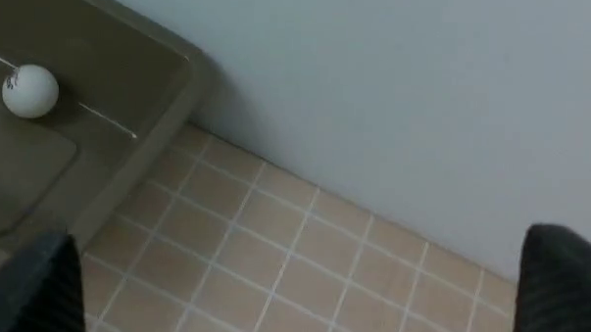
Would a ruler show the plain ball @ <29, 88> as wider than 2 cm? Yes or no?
Yes.
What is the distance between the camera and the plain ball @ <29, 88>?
64.3 cm.
